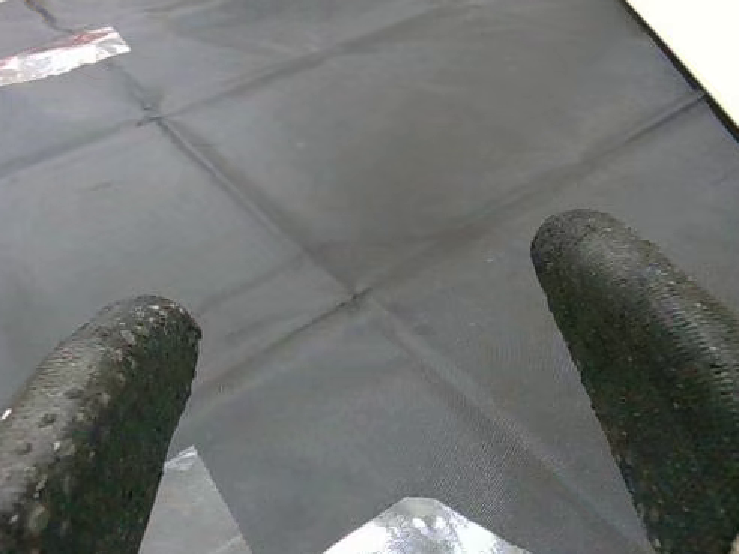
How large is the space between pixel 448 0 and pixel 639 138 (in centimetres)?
19.7

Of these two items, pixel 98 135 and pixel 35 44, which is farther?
pixel 35 44

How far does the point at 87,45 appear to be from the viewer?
42.3cm

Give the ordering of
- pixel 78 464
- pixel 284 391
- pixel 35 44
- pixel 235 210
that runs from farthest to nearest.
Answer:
1. pixel 35 44
2. pixel 235 210
3. pixel 284 391
4. pixel 78 464

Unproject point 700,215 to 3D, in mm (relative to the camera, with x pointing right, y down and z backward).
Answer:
(149, -28, -281)

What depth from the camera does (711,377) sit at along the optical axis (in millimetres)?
64

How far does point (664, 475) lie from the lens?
0.071 m

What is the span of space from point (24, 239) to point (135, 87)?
0.143 meters

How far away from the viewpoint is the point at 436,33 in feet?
1.351

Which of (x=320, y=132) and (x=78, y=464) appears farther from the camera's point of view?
(x=320, y=132)

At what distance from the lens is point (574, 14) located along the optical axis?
0.422 m

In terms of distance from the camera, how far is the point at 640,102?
346 millimetres

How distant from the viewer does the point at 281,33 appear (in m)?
0.425

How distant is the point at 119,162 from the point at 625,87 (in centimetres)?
28.9

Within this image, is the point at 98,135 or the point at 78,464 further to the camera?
the point at 98,135

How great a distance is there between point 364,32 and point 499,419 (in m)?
0.300

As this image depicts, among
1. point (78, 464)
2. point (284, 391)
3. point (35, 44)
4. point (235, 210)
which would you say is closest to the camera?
point (78, 464)

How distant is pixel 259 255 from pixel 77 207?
4.10 inches

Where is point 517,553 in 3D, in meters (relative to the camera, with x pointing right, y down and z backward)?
(0.044, 0.082, -0.186)

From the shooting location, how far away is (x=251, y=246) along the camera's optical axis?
280mm

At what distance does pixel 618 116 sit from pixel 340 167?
6.12 inches

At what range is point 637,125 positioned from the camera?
33.3 cm

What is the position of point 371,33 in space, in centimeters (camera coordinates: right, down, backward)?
(0.2, -16.6, -41.5)
